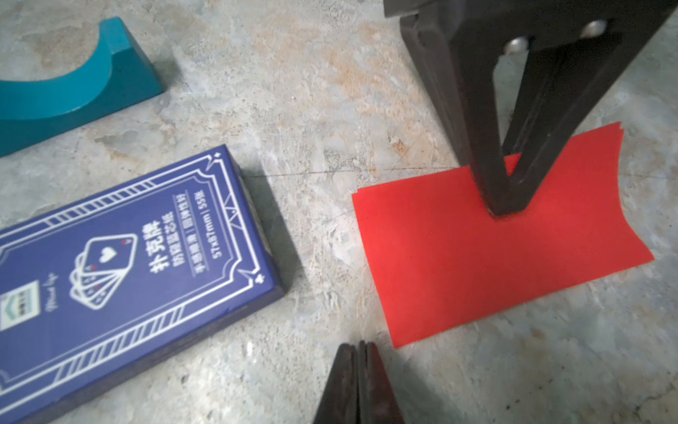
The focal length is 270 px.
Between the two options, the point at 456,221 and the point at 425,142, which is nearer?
the point at 456,221

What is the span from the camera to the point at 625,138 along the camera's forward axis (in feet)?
0.447

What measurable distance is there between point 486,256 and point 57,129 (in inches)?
8.04

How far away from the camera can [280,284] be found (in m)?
0.099

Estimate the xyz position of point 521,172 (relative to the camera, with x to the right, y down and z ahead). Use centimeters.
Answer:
(7.0, -1.4, 10.0)

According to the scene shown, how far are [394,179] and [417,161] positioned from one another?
16 mm

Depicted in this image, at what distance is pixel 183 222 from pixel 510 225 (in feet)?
0.427

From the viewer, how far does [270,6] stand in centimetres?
17.7

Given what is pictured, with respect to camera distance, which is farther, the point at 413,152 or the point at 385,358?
the point at 413,152

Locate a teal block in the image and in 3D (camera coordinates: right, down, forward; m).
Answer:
(42, 90), at (-0.140, -0.054, 0.135)

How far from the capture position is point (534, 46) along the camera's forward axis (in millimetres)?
67

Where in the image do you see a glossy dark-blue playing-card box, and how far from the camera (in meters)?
[104,279], 0.092 meters

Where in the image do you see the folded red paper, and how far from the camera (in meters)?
(482, 270), 0.108 meters

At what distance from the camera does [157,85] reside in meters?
0.143

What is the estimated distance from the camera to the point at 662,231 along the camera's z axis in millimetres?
115

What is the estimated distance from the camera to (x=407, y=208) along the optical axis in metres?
0.117

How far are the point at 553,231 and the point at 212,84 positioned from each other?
181 mm

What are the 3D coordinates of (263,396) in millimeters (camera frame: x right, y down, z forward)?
(-26, 59, 96)

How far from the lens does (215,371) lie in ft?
0.326

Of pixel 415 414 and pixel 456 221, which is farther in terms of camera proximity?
pixel 456 221
